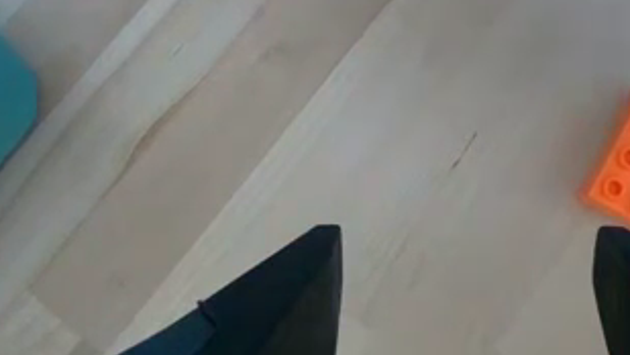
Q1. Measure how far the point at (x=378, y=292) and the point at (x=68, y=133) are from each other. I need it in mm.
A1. 165 millimeters

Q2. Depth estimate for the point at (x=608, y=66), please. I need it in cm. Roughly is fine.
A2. 31 centimeters

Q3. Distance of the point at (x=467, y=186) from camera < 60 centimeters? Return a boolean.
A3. true

